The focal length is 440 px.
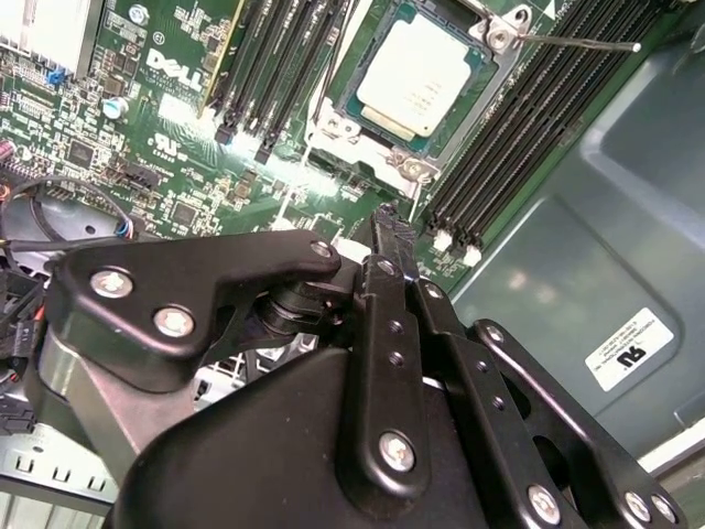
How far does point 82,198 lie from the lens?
0.782 ft

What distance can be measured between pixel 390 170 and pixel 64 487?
253 millimetres

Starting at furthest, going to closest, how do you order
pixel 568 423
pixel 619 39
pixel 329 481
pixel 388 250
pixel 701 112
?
pixel 619 39, pixel 701 112, pixel 388 250, pixel 568 423, pixel 329 481

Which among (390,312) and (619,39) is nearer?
(390,312)

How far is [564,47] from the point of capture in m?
0.20

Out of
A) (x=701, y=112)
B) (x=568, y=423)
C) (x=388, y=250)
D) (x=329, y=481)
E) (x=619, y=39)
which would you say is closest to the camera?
(x=329, y=481)

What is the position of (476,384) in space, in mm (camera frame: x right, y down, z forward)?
(26, 25, 89)

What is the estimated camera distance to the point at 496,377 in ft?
0.31

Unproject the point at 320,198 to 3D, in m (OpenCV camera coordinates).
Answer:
(-0.017, -0.034, 0.240)

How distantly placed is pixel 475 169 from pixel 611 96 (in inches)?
2.85

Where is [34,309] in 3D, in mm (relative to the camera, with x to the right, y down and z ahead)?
(-145, 22, 198)

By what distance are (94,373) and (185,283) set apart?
0.02 metres

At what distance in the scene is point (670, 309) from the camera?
145mm

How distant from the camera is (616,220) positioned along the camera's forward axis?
0.596 feet

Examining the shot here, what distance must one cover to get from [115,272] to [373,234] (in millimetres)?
97

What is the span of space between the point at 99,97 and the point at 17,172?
0.07 meters

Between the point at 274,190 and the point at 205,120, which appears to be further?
the point at 274,190

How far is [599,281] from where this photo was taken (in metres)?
0.18

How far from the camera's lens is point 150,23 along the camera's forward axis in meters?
0.19

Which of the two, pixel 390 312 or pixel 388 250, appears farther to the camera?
pixel 388 250

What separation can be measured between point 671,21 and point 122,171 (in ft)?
0.90

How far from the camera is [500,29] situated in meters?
0.19

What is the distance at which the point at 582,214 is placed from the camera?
0.20 metres
